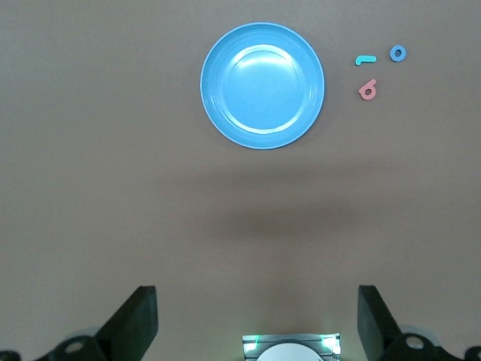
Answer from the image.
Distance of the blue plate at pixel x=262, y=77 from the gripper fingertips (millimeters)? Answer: About 442 mm.
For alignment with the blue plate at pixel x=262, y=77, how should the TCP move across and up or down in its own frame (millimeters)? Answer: 19 mm left and 169 mm up.
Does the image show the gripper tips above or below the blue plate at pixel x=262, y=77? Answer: Below.
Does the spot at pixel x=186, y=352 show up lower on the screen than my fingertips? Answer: Yes.
